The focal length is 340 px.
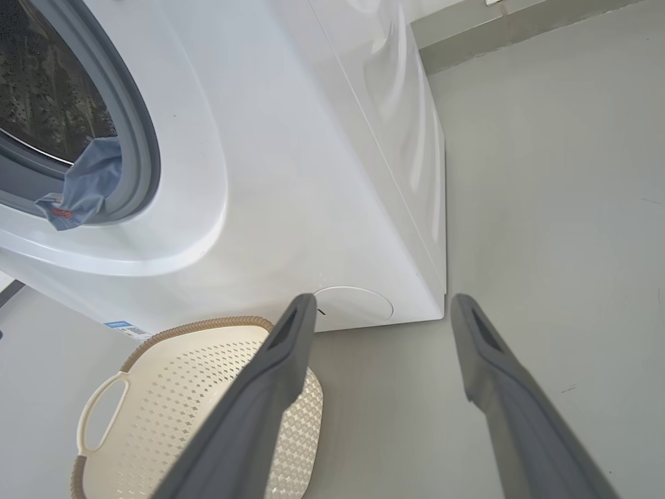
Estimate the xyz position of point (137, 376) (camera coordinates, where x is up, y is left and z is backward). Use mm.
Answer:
(-181, 275, -508)

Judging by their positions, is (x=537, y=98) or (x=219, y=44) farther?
(x=537, y=98)

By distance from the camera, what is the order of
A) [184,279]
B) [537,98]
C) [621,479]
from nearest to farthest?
1. [621,479]
2. [184,279]
3. [537,98]

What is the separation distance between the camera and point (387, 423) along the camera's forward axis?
0.403 m

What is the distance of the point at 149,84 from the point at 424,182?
30.1 centimetres

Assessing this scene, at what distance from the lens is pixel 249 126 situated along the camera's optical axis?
0.250 metres

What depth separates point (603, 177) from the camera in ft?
1.428

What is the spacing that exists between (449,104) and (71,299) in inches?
31.22

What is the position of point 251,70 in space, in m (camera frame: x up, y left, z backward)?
(0.113, 0.050, -0.217)

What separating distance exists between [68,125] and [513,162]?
28.44 inches

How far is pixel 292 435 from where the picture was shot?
363 millimetres

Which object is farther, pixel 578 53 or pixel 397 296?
pixel 578 53

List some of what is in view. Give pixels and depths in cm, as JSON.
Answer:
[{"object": "basket", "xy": [207, 324], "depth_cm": 46.6}, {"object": "grey skirting", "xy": [518, 28], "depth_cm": 70.1}]

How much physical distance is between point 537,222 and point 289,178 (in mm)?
369

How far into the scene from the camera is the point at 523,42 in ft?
2.348

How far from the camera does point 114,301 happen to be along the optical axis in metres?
0.535

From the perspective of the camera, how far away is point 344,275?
381 mm

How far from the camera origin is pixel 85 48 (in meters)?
0.243
